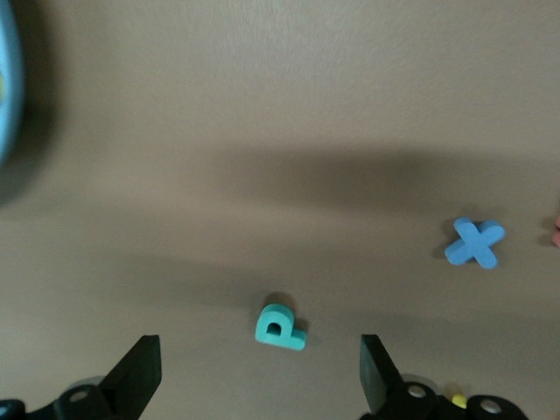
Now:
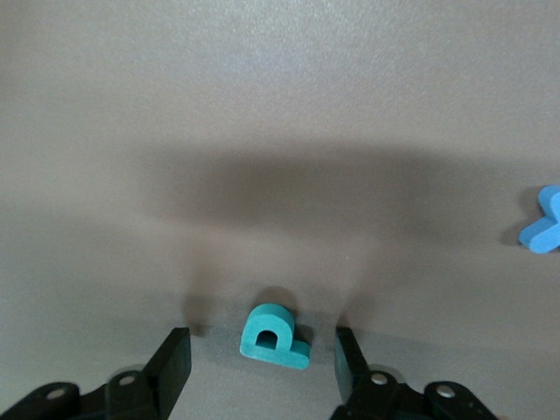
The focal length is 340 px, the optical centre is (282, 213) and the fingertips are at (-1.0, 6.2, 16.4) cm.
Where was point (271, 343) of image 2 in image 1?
[277, 331]
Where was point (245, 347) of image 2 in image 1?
[259, 335]
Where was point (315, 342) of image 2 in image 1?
[309, 330]
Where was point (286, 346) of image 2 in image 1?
[288, 333]
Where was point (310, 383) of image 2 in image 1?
[306, 360]
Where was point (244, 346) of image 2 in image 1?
[258, 334]
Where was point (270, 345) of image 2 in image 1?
[276, 333]
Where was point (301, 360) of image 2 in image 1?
[299, 343]
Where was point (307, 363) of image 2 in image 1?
[303, 345]
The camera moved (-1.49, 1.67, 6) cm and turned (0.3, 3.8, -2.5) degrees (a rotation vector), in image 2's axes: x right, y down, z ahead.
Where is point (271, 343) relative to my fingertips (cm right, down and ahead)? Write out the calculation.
Same point in image 1: (277, 331)
Lens distortion: small
Without the rotation = (277, 331) rotated by (-0.3, -3.8, 2.5) degrees = (249, 333)
Disparity in x = 249 − 271 = -22 px
Pixels from centre = 249 − 282 = -33 px
Depth = (focal length × move right − pixels from centre × move ahead) / disparity = (340 × (-1.49) − (-33) × 6) / (-22) = (-506.6 − (-198)) / (-22) = -308.6 / (-22) = 14.0 cm
Right of the camera = (x − centre x) × depth / focal length = (271 − 282) × 14.0 / 340 = -0.5 cm
Down from the camera = (y − centre y) × depth / focal length = (343 − 213) × 14.0 / 340 = 5.4 cm
Offset = (right, down, depth) − fingertips = (-0.5, 5.4, 14.0) − (-1.0, 6.2, 16.4) = (0.5, -0.8, -2.4) cm
Between the fingers? maybe
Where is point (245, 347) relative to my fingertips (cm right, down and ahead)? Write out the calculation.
Same point in image 1: (259, 335)
Lens distortion: small
Without the rotation = (259, 335) rotated by (-0.3, -3.8, 2.5) degrees = (231, 336)
Disparity in x = 231 − 245 = -14 px
Pixels from centre = 231 − 282 = -51 px
Depth = (focal length × move right − pixels from centre × move ahead) / disparity = (340 × (-1.49) − (-51) × 6) / (-14) = (-506.6 − (-306)) / (-14) = -200.6 / (-14) = 14.3 cm
Right of the camera = (x − centre x) × depth / focal length = (245 − 282) × 14.3 / 340 = -1.6 cm
Down from the camera = (y − centre y) × depth / focal length = (347 − 213) × 14.3 / 340 = 5.6 cm
Offset = (right, down, depth) − fingertips = (-1.6, 5.6, 14.3) − (-1.0, 6.2, 16.4) = (-0.6, -0.6, -2.1) cm
Between the fingers? yes
